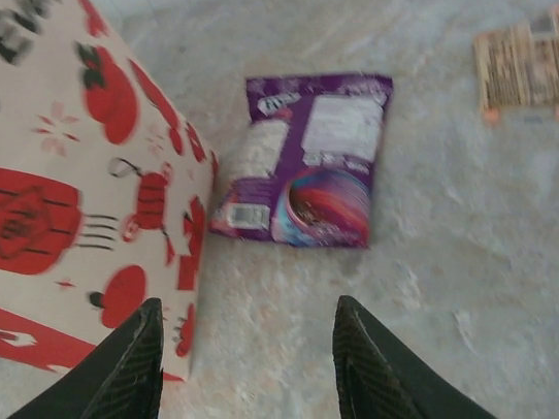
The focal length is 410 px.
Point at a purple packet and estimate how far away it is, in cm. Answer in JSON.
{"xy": [302, 170], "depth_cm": 31.6}
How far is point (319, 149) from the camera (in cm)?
32.3
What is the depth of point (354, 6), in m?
0.443
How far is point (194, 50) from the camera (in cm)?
53.0
